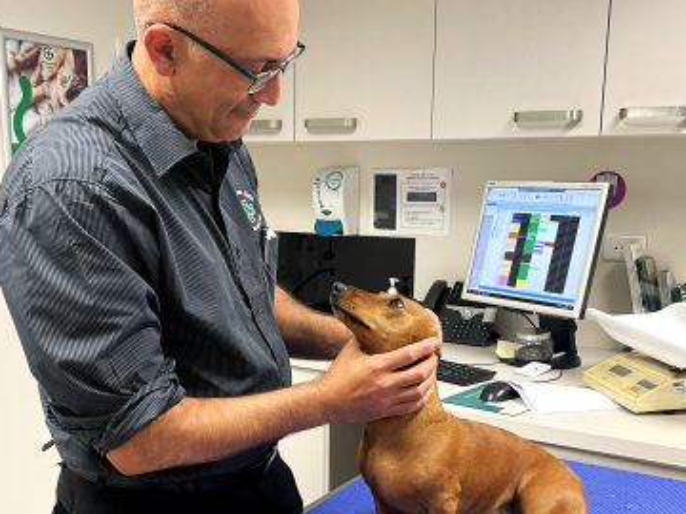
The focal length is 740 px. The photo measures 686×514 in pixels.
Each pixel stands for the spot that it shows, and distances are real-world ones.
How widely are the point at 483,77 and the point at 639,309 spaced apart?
0.77m

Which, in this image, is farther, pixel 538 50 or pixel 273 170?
pixel 273 170

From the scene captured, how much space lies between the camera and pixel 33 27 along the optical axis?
2.16m

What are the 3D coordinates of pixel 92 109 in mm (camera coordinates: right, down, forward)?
(-320, -188, 936)

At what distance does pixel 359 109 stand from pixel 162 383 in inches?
60.7

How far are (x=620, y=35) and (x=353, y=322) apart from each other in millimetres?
1271

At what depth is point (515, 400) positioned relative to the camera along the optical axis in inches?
67.5

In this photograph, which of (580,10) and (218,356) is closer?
(218,356)

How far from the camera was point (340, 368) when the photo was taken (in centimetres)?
92

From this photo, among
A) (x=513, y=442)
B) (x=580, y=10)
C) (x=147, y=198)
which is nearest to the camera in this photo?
(x=147, y=198)

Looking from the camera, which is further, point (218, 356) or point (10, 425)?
point (10, 425)

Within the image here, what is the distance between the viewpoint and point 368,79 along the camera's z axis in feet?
7.25

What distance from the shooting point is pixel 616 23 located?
1.85 meters

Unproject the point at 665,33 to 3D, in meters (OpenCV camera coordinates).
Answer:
(0.77, -0.53, 1.80)

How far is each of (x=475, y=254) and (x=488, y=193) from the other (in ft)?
0.58

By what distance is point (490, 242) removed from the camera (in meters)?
2.11

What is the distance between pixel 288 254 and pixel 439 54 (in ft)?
2.89

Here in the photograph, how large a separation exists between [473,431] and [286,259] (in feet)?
5.37

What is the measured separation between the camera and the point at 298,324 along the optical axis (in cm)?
123

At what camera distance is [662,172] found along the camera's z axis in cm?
212

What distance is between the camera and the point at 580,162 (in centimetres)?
222

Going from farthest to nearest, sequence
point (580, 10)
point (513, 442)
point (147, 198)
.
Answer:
point (580, 10), point (513, 442), point (147, 198)

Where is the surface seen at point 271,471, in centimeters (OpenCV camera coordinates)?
(-11, 34, 116)
